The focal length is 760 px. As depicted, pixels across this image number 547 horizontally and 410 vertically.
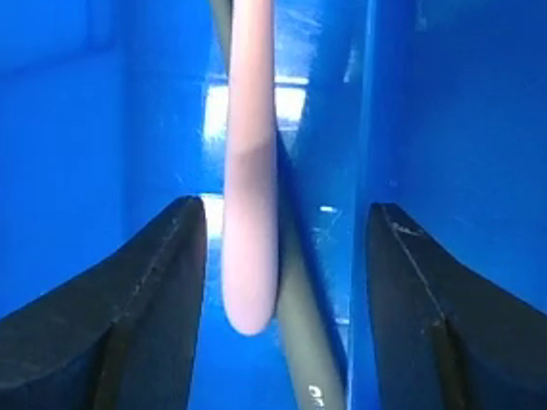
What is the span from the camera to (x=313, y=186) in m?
0.210

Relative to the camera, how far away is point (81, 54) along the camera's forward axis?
19.6 centimetres

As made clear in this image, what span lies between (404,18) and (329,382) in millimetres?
104

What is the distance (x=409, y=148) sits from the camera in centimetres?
20.2

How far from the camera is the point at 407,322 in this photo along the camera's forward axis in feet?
0.319

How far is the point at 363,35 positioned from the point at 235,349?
0.101 meters

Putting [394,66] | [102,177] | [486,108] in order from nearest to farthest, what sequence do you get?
1. [394,66]
2. [486,108]
3. [102,177]

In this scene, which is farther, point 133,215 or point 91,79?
point 133,215

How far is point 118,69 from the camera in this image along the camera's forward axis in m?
0.214

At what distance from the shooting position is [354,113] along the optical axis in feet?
0.663

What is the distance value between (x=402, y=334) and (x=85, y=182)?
125 millimetres

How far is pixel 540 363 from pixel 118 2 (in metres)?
0.168

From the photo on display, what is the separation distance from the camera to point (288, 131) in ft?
0.681

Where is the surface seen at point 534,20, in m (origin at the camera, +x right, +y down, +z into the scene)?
(0.066, -0.047, 0.185)

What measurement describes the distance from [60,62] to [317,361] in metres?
0.107

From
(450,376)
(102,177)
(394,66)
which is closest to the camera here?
(450,376)

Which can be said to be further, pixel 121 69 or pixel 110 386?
pixel 121 69

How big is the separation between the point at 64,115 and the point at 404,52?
0.286 feet

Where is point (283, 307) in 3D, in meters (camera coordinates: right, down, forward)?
(0.003, 0.028, 0.216)

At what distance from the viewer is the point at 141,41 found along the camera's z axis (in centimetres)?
21.3

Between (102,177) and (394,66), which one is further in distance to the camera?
(102,177)

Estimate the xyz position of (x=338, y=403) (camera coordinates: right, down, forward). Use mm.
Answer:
(19, 56, 220)

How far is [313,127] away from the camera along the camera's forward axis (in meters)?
0.206
